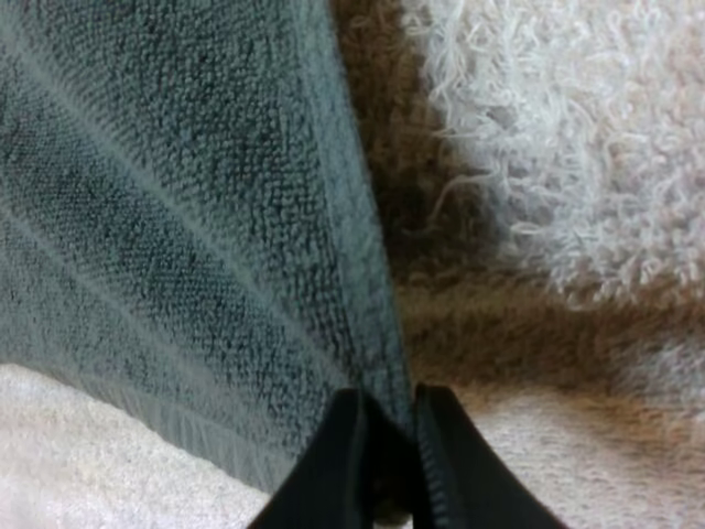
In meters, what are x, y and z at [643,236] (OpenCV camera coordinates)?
(0.049, -0.007, 0.116)

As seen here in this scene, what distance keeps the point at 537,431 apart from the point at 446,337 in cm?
2.7

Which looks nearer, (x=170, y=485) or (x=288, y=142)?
(x=288, y=142)

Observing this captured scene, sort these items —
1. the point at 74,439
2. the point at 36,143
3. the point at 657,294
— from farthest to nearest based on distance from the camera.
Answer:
the point at 74,439
the point at 36,143
the point at 657,294

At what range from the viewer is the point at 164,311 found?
0.163 metres

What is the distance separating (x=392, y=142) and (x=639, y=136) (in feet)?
0.156

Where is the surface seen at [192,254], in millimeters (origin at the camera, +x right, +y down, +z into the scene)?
(-37, -5, 149)

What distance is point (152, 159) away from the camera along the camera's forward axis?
0.472ft

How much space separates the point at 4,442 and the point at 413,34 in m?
0.269

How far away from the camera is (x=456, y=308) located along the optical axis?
0.142 meters

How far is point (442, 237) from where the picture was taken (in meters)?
0.139

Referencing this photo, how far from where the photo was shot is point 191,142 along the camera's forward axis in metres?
0.135

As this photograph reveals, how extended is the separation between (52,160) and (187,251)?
54 mm

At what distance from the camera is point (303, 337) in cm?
12.9

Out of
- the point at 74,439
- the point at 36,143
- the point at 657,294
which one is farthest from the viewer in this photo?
the point at 74,439

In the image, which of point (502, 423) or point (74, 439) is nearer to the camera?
point (502, 423)

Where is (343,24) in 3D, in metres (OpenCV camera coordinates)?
(-0.003, -0.050, 0.134)

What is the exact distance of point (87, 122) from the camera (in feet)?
0.514

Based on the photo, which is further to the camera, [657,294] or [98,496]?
[98,496]

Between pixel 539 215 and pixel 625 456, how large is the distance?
50mm

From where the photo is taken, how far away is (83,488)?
266 mm

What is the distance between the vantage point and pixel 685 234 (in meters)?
0.113
